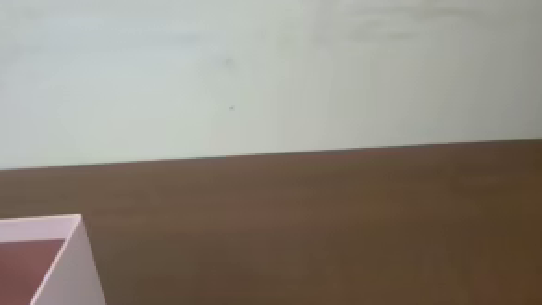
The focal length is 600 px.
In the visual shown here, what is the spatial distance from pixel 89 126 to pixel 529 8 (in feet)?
1.482

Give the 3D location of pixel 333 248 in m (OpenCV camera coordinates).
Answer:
(0.049, 0.075, 0.461)

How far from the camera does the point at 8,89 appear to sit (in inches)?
24.71

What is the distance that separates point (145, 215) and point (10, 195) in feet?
0.533

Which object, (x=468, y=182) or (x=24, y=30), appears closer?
(x=468, y=182)

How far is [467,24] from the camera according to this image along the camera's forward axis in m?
0.583

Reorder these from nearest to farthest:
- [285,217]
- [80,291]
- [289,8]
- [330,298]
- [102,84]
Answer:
[80,291]
[330,298]
[285,217]
[289,8]
[102,84]

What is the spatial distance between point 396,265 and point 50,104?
39.9 centimetres

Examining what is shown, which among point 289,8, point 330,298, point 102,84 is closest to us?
point 330,298

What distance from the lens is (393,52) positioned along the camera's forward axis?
596mm

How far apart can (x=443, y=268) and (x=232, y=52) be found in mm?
302

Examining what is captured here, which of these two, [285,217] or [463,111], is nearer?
[285,217]

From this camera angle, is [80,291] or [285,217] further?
[285,217]

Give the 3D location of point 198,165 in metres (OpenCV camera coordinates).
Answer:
(-0.075, 0.015, 0.631)

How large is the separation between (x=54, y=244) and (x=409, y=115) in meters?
0.395

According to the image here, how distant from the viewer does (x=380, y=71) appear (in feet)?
1.980

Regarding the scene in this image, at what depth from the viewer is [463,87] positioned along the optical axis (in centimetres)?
60.7

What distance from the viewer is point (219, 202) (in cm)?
54.7

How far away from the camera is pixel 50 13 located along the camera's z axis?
0.594m

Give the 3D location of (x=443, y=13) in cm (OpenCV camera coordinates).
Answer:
(16.2, -13.0, 57.9)

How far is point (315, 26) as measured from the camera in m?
0.589

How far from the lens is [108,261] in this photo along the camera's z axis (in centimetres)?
47.0

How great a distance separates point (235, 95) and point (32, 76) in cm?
20.7
